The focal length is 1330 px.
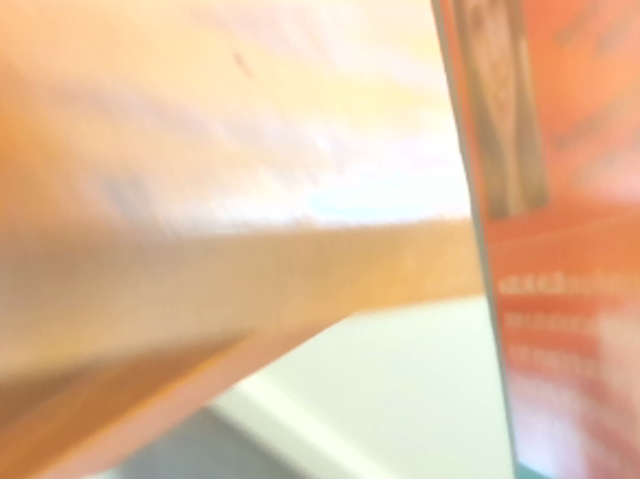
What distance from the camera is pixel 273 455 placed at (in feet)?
6.00

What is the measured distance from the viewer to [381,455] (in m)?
1.79

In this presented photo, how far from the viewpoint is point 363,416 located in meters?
1.75

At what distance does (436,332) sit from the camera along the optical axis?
1649 millimetres
